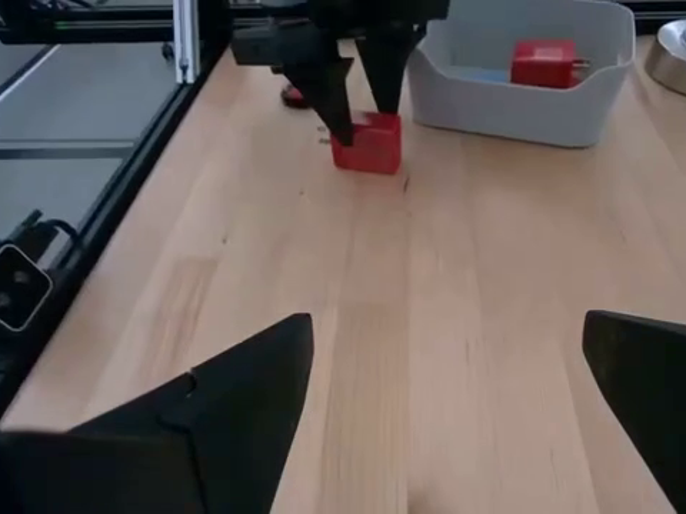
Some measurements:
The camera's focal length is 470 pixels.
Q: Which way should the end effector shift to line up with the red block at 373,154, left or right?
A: left
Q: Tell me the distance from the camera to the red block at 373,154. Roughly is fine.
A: around 39cm
